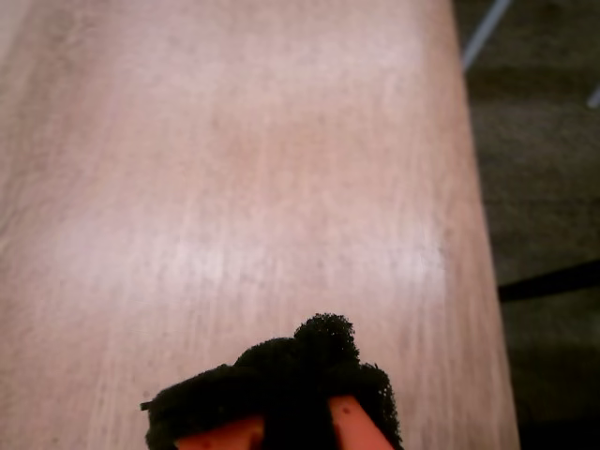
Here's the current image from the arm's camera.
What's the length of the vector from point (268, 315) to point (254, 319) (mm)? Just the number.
7
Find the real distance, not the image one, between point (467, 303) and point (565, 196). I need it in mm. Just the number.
1012
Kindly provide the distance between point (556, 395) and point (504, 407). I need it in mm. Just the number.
866
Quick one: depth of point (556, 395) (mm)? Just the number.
727
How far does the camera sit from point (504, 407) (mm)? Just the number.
144
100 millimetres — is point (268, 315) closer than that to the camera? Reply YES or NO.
NO
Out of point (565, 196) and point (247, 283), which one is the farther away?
point (565, 196)
